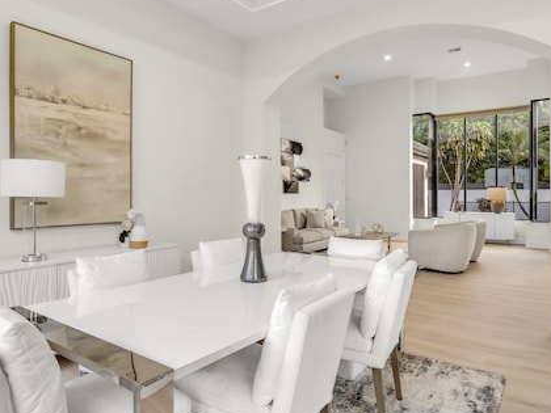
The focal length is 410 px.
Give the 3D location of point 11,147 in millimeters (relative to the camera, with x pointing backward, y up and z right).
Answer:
(-2665, 401, -1795)

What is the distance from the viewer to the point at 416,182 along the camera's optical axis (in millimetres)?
9521

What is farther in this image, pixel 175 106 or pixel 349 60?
pixel 349 60

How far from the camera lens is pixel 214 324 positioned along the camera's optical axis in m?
1.49

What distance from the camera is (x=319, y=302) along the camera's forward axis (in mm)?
1341

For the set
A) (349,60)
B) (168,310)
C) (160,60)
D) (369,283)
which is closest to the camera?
(168,310)

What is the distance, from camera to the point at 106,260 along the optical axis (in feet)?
6.93

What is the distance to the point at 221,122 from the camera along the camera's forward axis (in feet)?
14.8

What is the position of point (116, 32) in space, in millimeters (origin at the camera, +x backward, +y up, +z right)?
(-3389, 1491, -1365)

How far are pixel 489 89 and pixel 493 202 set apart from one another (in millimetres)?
2459

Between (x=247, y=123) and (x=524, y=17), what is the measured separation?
2.80 m

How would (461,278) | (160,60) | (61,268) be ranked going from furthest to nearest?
(461,278), (160,60), (61,268)

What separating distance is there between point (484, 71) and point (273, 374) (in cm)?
935

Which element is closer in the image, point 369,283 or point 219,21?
point 369,283

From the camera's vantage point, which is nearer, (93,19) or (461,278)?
(93,19)

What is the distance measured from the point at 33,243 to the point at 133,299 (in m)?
1.43

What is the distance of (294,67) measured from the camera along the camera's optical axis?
441 cm

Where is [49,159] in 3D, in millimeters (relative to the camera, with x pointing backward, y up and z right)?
(-2889, 346, -1655)

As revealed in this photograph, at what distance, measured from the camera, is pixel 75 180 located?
10.0 ft

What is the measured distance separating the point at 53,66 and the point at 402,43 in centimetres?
572

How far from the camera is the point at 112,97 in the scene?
10.9ft

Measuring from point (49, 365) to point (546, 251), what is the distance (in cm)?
905

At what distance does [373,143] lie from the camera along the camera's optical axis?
9343 mm
